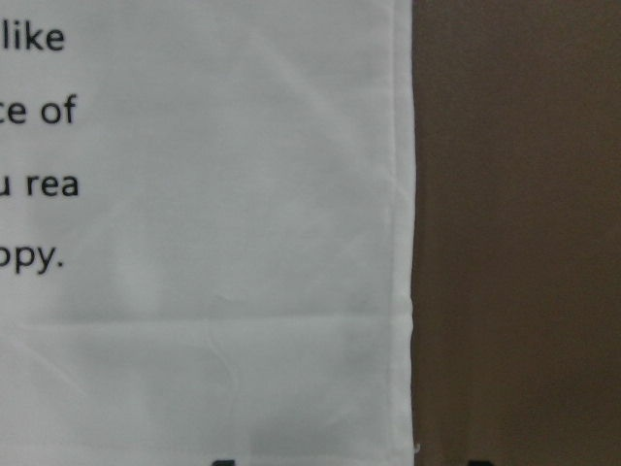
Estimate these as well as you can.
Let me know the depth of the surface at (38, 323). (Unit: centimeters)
14.3 cm
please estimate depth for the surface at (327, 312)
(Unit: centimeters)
14.4 cm
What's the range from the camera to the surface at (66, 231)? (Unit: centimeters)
14.1 cm
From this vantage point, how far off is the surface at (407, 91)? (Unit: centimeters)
14.1 cm
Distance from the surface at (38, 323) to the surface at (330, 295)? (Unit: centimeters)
9.4 cm
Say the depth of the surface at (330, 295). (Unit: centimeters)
14.4 cm
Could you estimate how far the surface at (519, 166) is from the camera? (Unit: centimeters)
14.3 cm
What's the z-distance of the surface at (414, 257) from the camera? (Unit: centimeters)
14.5 cm
